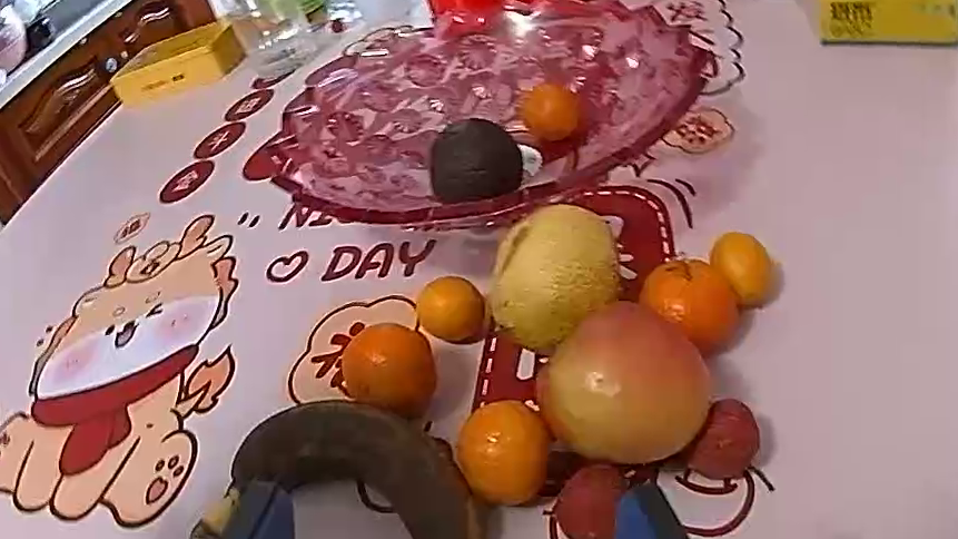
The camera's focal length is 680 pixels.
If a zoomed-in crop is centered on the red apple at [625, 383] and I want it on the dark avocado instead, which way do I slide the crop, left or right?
left
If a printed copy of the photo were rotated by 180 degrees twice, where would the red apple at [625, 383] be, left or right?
right
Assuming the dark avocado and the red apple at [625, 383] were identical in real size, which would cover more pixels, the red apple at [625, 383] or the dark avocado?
the red apple
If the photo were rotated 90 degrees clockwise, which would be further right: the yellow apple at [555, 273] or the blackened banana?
the yellow apple
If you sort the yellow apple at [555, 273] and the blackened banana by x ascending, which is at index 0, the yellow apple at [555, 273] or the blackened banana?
the blackened banana
